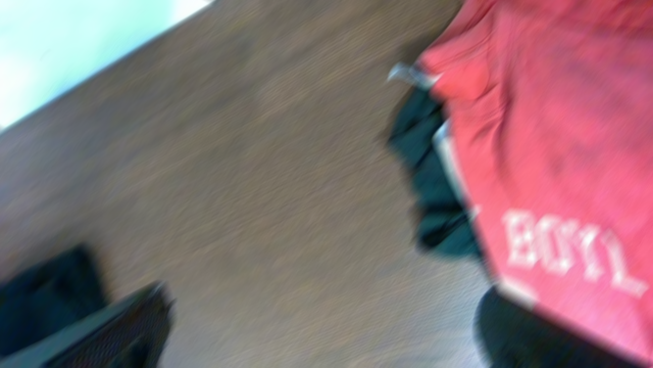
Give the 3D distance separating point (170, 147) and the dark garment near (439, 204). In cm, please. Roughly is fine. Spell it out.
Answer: Twenty-eight centimetres.
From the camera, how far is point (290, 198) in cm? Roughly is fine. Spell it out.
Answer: Thirty-three centimetres.
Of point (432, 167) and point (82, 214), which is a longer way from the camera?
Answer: Point (82, 214).
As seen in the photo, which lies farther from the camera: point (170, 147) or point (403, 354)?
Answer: Point (170, 147).
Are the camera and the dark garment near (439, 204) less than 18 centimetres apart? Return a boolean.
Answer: False
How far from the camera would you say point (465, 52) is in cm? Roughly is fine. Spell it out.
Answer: Twenty-eight centimetres.
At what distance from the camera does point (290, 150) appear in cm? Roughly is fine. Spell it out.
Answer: Thirty-three centimetres.
